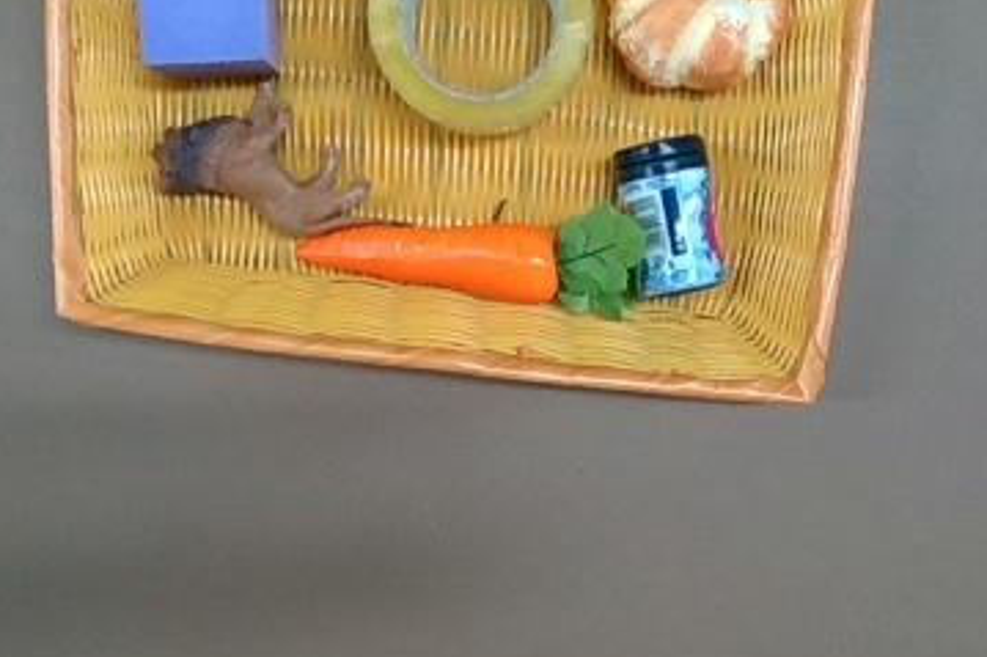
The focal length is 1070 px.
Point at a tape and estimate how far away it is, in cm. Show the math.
Location: (573, 26)
Endpoints: (367, 16), (592, 16)
Apparent size = 592 - 367 = 225 px
Real size: about 11.2 cm
Distance = focal length * real size / apparent size = 1070 * 11.2 / 225 = 53.3 cm
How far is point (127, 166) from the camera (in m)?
0.56
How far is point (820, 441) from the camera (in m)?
0.61
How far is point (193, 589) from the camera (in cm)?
60.6
